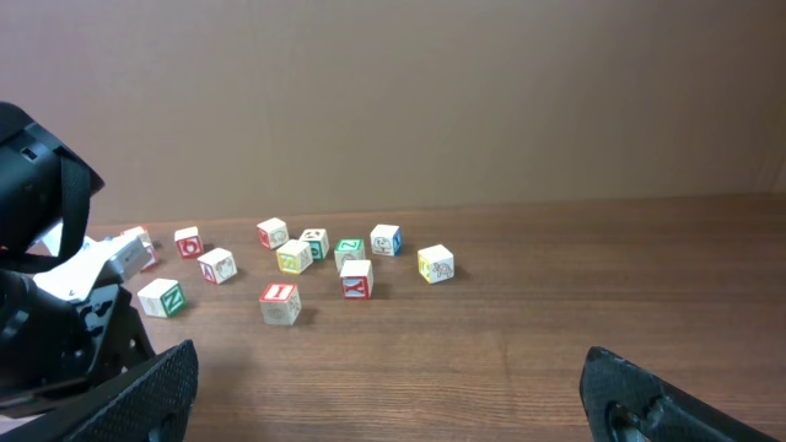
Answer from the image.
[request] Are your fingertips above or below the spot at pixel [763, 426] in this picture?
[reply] above
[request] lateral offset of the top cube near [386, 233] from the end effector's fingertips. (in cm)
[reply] 0.6 cm left
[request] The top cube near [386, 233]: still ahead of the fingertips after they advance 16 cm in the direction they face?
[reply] yes
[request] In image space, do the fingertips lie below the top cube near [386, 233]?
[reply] yes
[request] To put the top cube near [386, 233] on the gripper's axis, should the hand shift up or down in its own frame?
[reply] down
